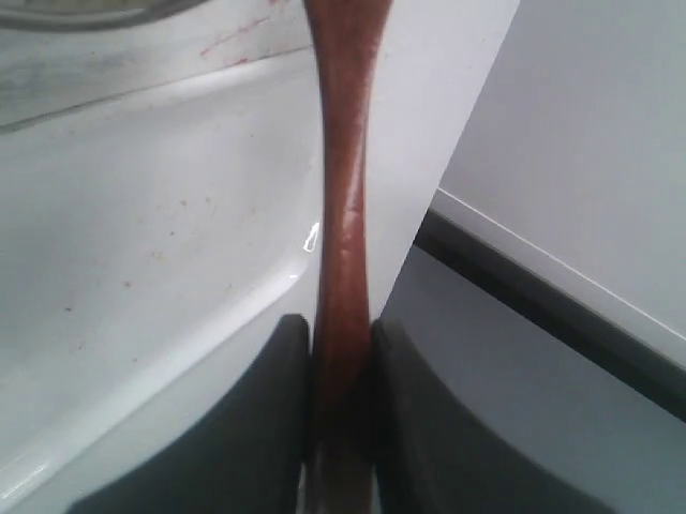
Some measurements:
From where this photo was taken, how far away is the brown spoon at (345, 182)?
A. 5.2 cm
B. 9.9 cm
C. 19.0 cm
B

As seen in the photo, which lies farther from the camera: the spot at (411, 193) or the spot at (208, 250)?
A. the spot at (411, 193)
B. the spot at (208, 250)
A

If I'm looking through this camera, how far away is the spot at (357, 418)?
A. 9.9 cm
B. 5.4 cm
C. 1.6 cm
D. 3.0 cm
A

